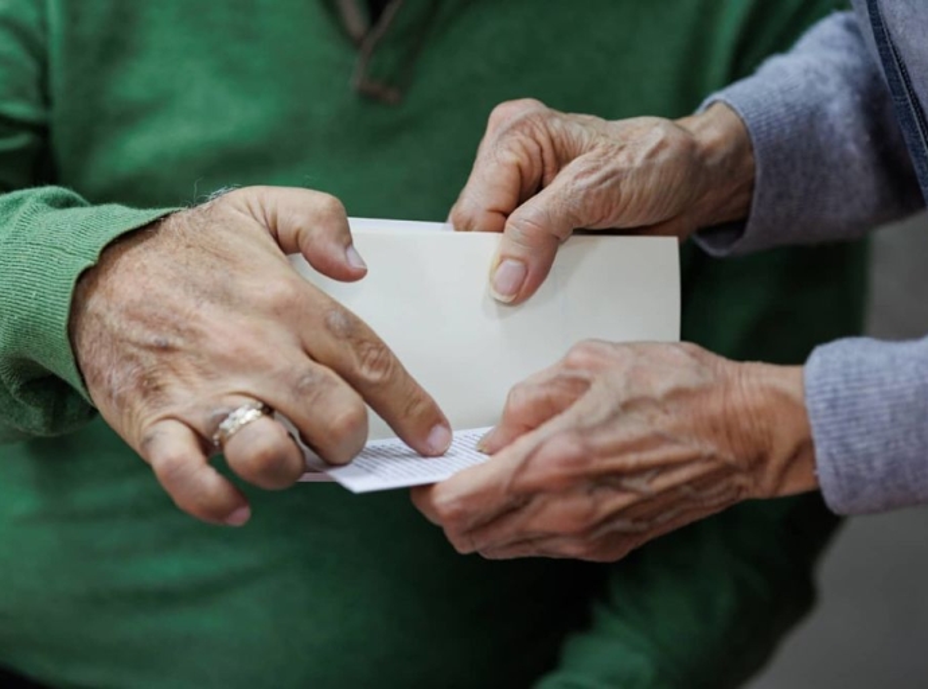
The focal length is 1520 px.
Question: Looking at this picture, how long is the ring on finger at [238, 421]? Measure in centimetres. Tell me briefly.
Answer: Best guess, 2.2 centimetres.

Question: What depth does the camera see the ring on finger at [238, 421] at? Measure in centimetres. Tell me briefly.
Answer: About 52.3 centimetres from the camera.

